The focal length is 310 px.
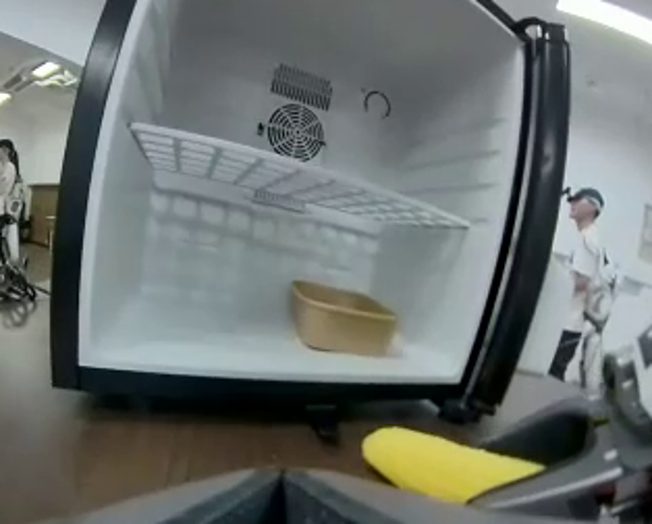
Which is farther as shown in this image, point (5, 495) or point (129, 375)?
point (129, 375)

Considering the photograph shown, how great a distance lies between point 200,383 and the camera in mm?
217

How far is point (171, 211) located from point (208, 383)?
0.830ft

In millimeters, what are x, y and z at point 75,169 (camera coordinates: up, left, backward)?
(66, 157, -164)

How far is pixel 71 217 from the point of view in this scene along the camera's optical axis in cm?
16.6

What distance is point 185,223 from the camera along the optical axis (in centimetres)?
38.8

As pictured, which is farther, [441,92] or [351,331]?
[441,92]

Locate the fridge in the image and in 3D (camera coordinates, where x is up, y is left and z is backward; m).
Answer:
[231, 96], at (0.228, 0.121, -0.398)

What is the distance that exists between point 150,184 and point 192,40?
207 mm

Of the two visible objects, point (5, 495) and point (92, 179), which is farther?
point (92, 179)

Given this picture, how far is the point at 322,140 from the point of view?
459mm

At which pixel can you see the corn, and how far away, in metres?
(447, 462), 0.190 metres

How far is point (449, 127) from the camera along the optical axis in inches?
16.69

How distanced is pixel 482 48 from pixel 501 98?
7.3 cm

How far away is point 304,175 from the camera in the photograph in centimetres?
29.8

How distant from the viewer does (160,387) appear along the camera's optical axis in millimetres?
204

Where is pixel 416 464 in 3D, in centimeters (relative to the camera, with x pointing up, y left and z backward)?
(-13.9, -6.8, -19.2)

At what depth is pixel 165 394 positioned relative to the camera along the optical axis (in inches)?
8.10

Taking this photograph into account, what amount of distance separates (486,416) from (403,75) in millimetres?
499
